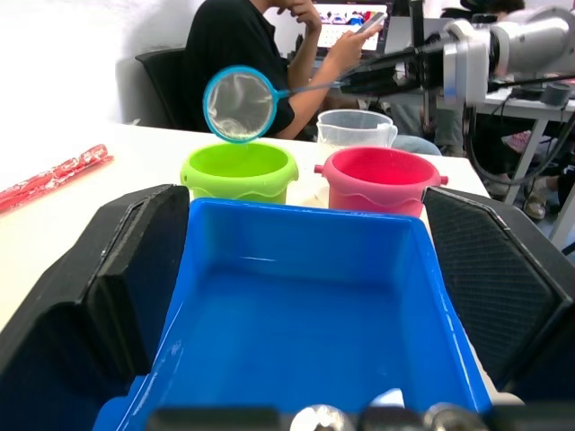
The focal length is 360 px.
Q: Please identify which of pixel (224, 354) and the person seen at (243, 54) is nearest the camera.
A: Looks like pixel (224, 354).
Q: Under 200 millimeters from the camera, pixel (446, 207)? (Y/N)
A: Y
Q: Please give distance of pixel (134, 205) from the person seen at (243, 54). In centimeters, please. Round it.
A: Roughly 89 centimeters in a straight line.
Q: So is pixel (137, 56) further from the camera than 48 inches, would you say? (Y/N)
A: N
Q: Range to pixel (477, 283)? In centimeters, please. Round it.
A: I'd estimate 7 centimeters.
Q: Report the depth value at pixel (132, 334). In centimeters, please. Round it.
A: Looks like 6 centimeters.
